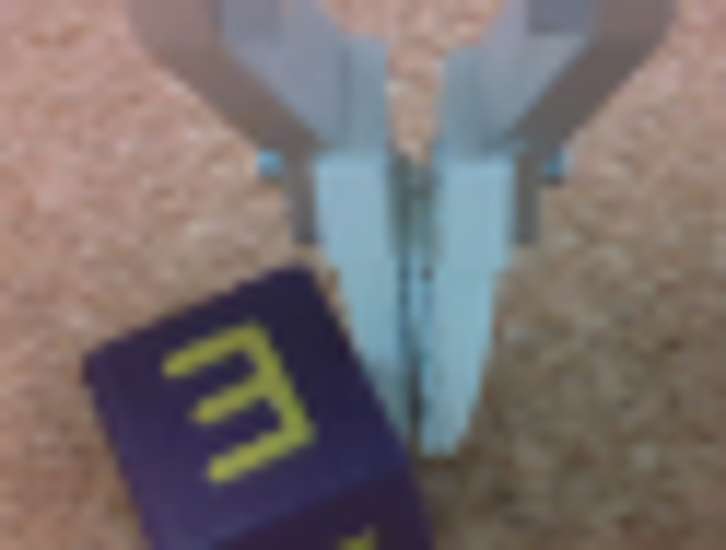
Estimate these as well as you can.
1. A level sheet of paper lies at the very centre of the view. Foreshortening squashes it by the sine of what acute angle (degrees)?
55 degrees
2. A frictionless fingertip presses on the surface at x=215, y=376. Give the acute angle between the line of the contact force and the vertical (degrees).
3 degrees
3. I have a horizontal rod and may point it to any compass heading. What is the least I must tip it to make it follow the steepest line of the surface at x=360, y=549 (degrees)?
89 degrees
